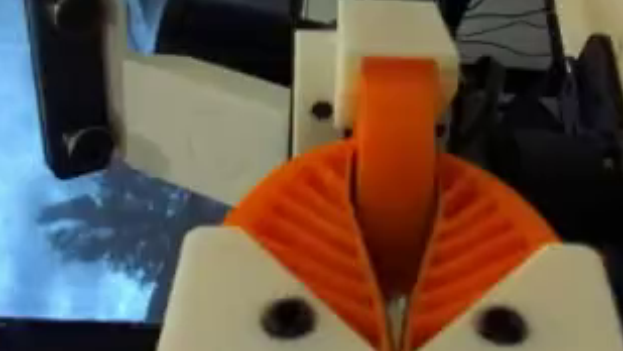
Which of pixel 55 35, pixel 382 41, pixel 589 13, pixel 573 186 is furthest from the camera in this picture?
pixel 589 13

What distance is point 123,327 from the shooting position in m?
1.760

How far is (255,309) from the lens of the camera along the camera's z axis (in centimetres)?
11.5

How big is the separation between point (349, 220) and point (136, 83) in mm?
207

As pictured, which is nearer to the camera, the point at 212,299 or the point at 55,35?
the point at 212,299

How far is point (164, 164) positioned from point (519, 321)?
24.1 cm

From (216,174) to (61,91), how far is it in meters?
0.076

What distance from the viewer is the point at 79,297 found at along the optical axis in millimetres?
2267

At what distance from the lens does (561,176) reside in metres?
0.393

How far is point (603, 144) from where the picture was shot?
1.337 ft

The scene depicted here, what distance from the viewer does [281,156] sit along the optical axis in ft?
0.982

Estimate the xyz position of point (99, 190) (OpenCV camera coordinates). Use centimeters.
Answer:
(-65.8, 4.3, 239.3)

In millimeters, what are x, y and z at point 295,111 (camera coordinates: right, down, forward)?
(-6, -23, 271)

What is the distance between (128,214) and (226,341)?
7.647 feet

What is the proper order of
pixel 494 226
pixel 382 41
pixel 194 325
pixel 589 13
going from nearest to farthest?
pixel 194 325, pixel 494 226, pixel 382 41, pixel 589 13

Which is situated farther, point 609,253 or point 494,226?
point 609,253

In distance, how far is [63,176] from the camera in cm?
34.3

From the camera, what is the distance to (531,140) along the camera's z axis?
404 millimetres

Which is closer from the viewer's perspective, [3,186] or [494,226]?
[494,226]

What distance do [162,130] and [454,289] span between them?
22.3cm

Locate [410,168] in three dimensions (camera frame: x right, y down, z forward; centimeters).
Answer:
(1.9, -0.1, 14.3)

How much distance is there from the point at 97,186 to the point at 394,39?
2280 mm

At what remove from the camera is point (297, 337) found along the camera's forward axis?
11.0cm
